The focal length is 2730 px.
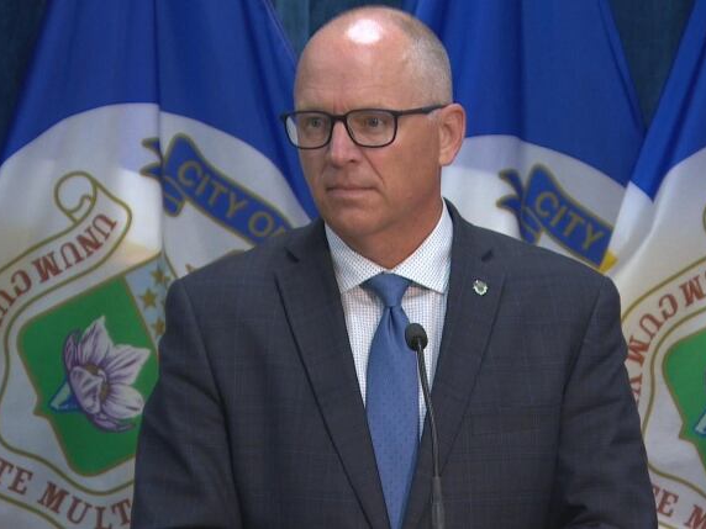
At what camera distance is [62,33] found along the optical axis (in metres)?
6.63

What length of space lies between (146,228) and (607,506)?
2.94 m

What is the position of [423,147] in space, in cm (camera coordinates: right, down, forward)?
(11, -17, 407)

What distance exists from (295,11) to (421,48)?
3.01 m

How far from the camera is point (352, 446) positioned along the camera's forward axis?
3.82m

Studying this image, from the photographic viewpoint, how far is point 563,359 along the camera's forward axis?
4010 mm

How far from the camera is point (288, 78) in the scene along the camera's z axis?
6.70 metres

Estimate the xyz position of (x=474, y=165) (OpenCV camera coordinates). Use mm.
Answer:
(300, -244, 6744)

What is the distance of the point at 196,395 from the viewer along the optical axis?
393 centimetres

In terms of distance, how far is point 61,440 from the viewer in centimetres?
651

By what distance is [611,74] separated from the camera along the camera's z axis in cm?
673

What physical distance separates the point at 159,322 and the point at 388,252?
2.60m

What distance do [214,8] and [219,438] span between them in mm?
2887

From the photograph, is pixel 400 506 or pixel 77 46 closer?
pixel 400 506

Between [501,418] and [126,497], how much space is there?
2749 millimetres

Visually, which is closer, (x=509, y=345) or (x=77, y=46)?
(x=509, y=345)

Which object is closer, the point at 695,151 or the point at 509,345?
the point at 509,345

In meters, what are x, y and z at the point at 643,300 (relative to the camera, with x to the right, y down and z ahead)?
(0.69, 0.09, 6.50)

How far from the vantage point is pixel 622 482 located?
12.7 ft

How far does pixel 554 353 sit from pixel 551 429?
129 mm

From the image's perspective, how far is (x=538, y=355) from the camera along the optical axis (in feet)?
13.1
